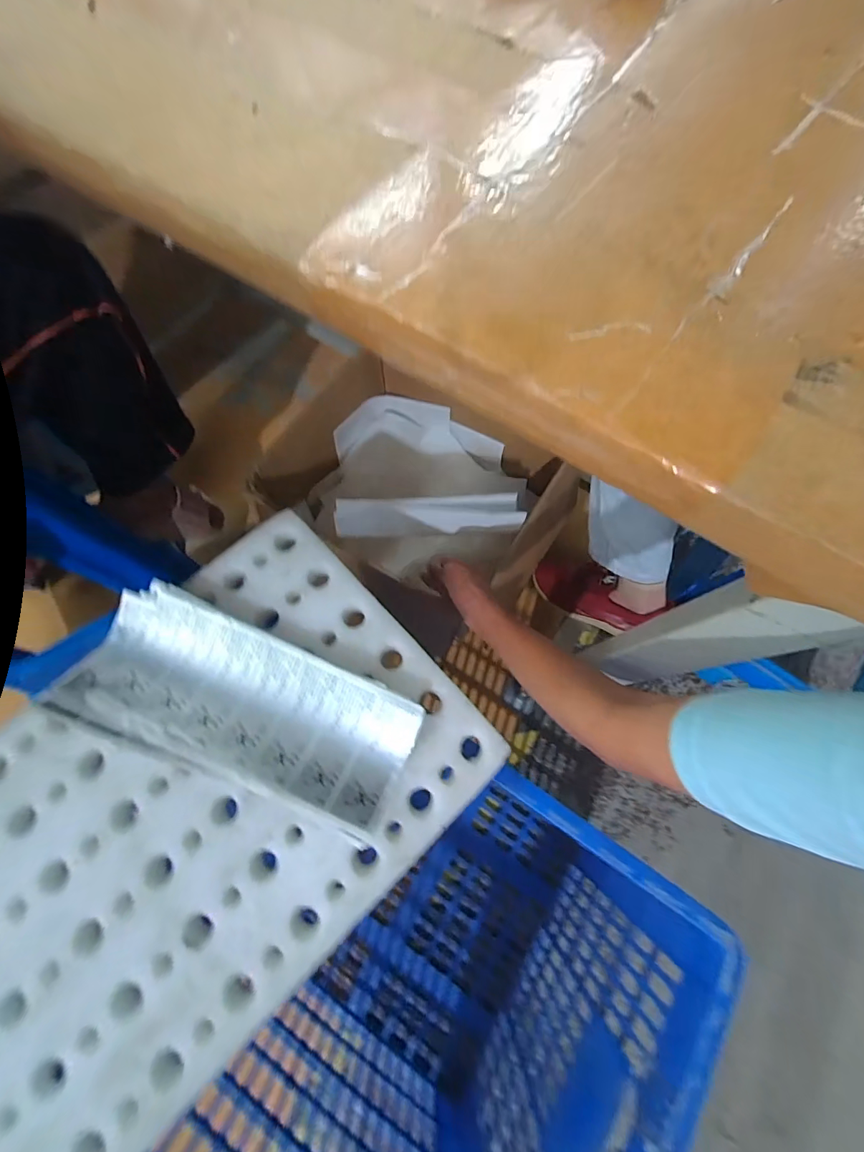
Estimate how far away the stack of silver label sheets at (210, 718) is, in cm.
41.7
